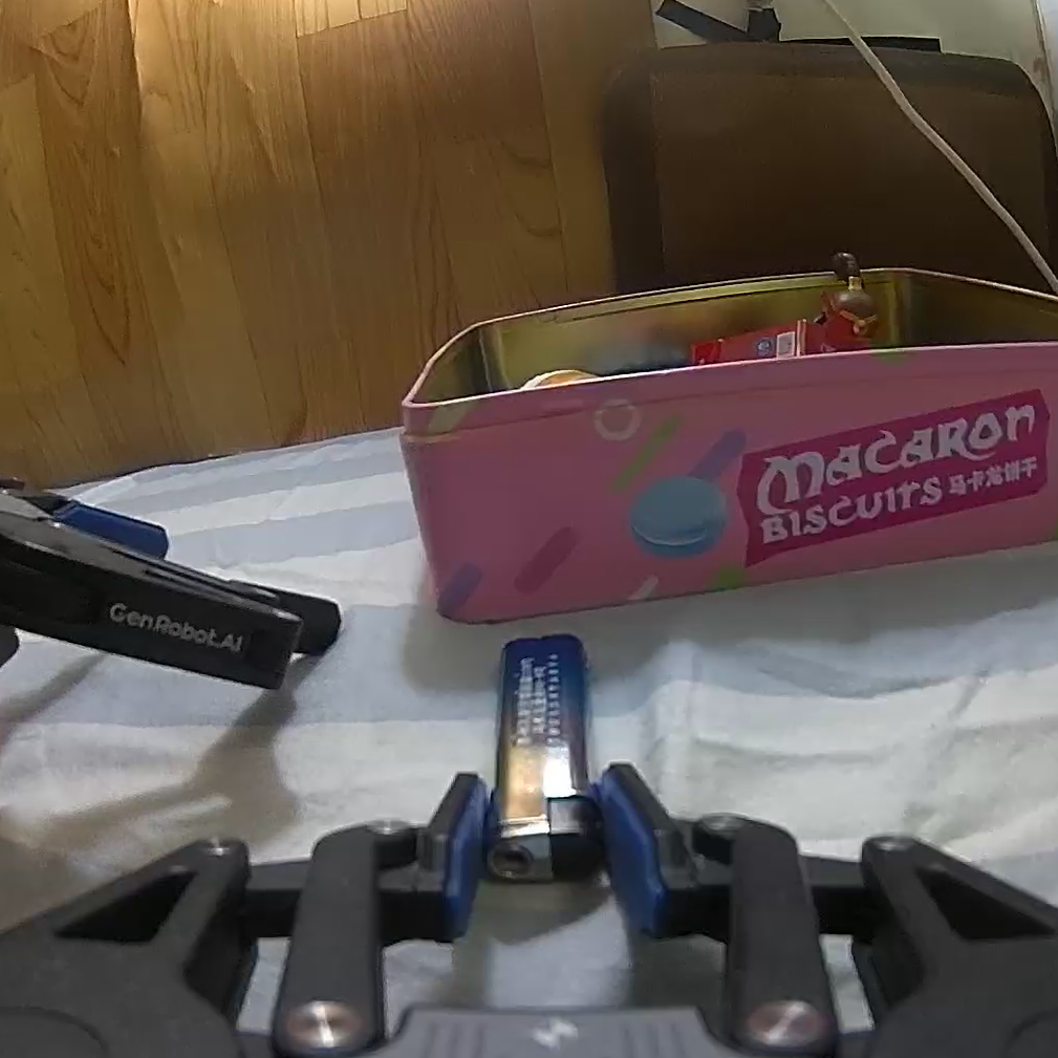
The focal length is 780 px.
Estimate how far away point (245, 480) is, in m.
0.49
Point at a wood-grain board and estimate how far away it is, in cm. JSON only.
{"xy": [284, 204], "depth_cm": 52.0}
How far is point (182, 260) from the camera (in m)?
0.54
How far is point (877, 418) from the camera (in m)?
0.21
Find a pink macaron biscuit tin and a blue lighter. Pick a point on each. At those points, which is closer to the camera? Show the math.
Pink macaron biscuit tin: pixel (808, 503), depth ≈ 22.6 cm
Blue lighter: pixel (541, 734), depth ≈ 15.9 cm
Comparison: 15.9 < 22.6
Closer to the camera: blue lighter
